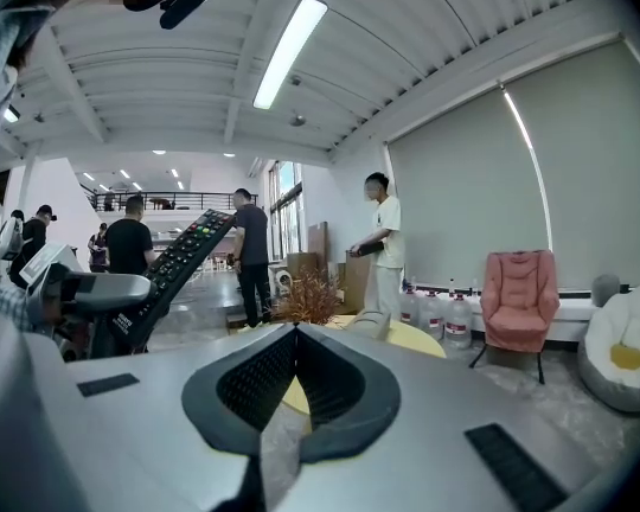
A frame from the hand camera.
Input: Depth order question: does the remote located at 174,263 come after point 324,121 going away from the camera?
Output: no
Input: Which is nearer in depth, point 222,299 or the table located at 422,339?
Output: the table located at 422,339
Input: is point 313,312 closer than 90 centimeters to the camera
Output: yes
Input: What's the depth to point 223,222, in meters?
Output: ~0.207 meters
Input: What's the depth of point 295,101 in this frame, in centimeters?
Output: ~175.6 centimeters
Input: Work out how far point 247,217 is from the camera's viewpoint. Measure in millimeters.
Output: ~1909 millimeters
